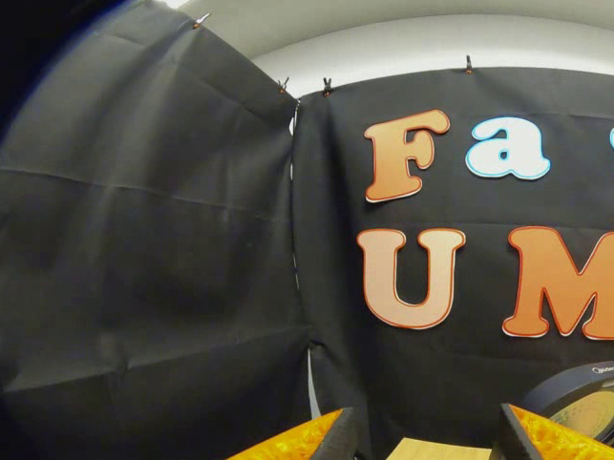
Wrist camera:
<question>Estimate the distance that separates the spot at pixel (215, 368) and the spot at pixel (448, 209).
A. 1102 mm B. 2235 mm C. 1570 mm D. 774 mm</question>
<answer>D. 774 mm</answer>
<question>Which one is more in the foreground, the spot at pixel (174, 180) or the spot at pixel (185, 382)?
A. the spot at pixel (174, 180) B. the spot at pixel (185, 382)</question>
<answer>B. the spot at pixel (185, 382)</answer>
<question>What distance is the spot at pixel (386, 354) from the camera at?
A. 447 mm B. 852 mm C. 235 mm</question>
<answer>B. 852 mm</answer>
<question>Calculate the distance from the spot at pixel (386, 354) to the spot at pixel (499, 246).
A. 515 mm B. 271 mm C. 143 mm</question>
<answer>A. 515 mm</answer>
